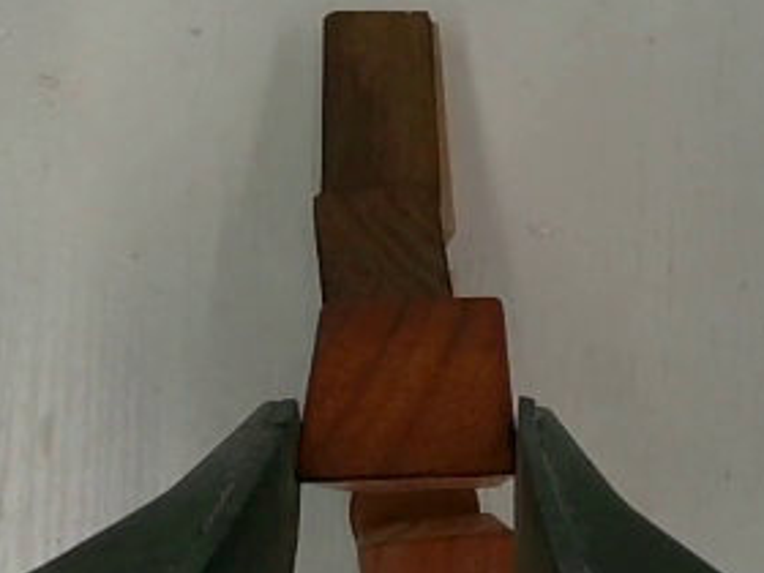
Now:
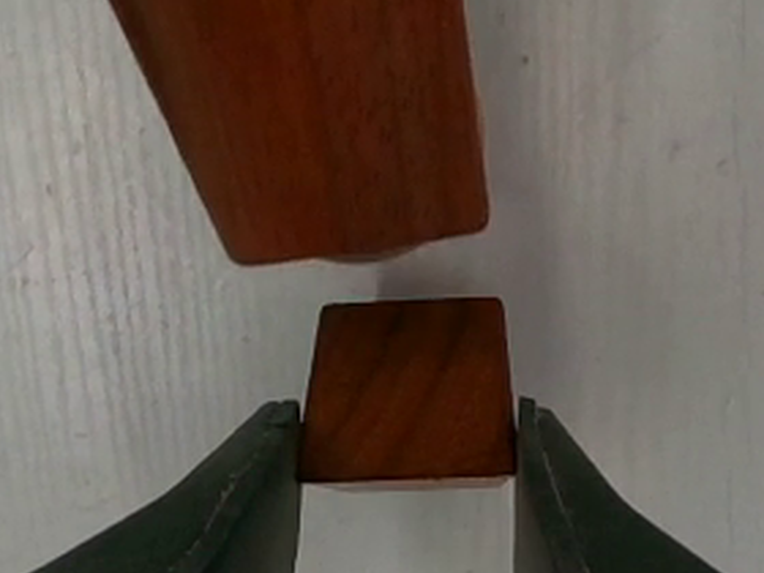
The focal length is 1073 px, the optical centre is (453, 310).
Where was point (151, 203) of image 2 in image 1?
out of view
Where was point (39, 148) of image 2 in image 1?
out of view
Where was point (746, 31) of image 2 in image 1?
hidden
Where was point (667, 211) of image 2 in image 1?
out of view
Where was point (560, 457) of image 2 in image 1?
on the gripper
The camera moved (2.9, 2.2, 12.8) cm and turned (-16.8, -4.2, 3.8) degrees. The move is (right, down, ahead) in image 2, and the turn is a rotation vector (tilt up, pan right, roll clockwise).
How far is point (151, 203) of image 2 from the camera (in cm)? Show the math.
Same point in image 1: out of view, so can't triangulate
Depth by eye ≈ 19.4 cm
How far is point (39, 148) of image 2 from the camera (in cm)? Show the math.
Same point in image 1: out of view, so can't triangulate
Depth by eye ≈ 19.2 cm
